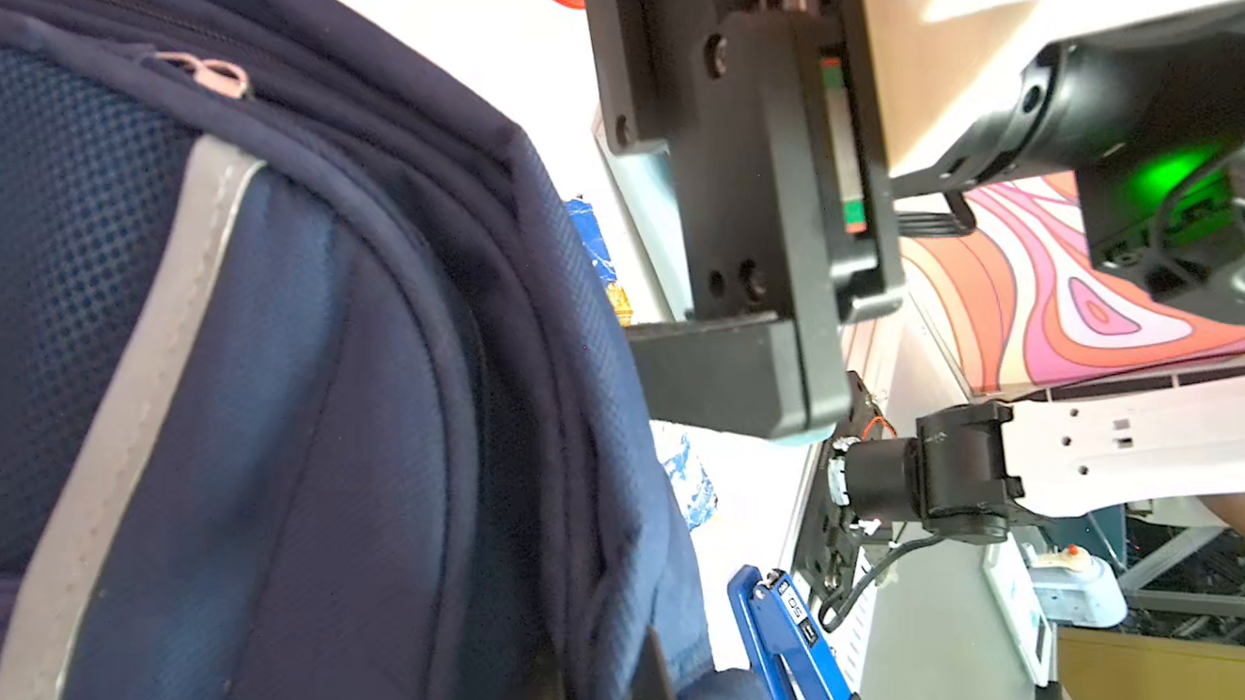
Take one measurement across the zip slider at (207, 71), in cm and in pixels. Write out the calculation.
True size ≈ 1.7 cm
Edges: (157, 52), (250, 87)
Apparent size = sqrt((250 - 157)^2 + (87 - 52)^2) = 99 px
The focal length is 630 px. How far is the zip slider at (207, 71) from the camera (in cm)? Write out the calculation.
Distance = focal length * true size / apparent size = 630 * 1.7 / 99 = 10.8 cm
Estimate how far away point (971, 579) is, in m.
0.667
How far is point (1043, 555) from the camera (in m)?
0.732
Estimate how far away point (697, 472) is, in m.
0.423
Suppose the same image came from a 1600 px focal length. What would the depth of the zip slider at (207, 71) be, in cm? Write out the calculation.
Distance = focal length * true size / apparent size = 1600 * 1.7 / 99 = 27.5 cm
